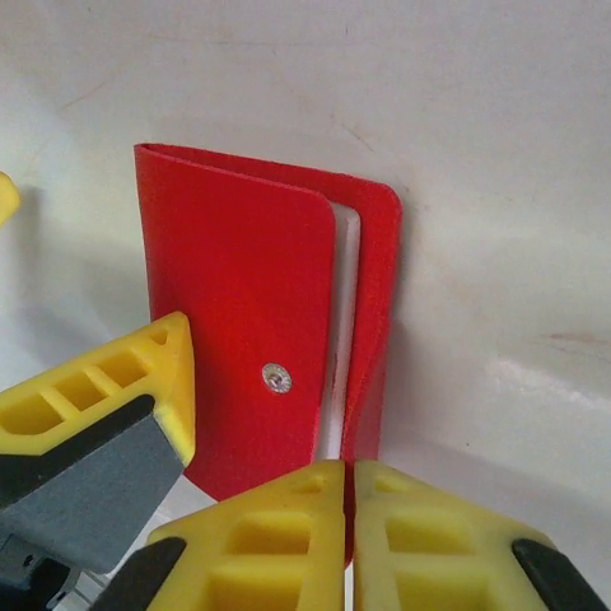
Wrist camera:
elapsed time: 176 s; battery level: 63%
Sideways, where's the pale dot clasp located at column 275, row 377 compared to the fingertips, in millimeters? left 20 millimeters
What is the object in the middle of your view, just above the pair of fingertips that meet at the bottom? It is a red wallet-like case with a snap on its front.
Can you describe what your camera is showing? A red folding case with a metal snap and something pale inside it is on a whitish surface, with yellow gripper fingers around its lower part and another yellow tip at the left edge.
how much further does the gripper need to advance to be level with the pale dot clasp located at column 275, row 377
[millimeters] 46 millimeters
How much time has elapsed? 176 seconds have elapsed.
